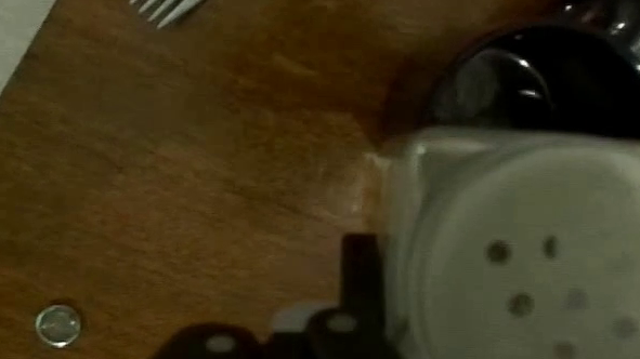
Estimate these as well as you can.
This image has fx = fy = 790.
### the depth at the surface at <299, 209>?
Depth: 345 mm.

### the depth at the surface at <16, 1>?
Depth: 325 mm.

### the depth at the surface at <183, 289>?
Depth: 347 mm.

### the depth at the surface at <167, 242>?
Depth: 344 mm.

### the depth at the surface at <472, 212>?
Depth: 123 mm.

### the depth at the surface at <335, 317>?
Depth: 126 mm.

